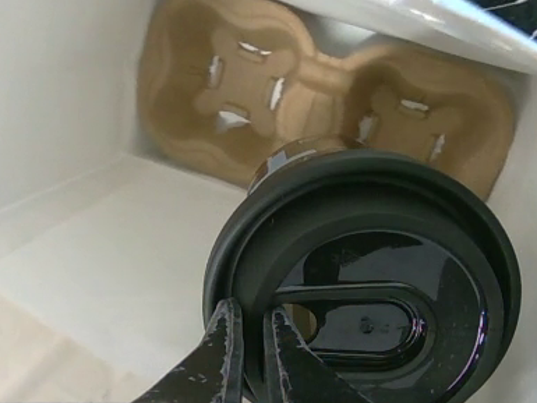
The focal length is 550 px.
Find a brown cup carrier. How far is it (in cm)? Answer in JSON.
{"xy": [237, 84], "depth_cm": 33.1}
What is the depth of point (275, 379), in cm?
9.5
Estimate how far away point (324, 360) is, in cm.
15.3
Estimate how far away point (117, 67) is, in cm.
31.4
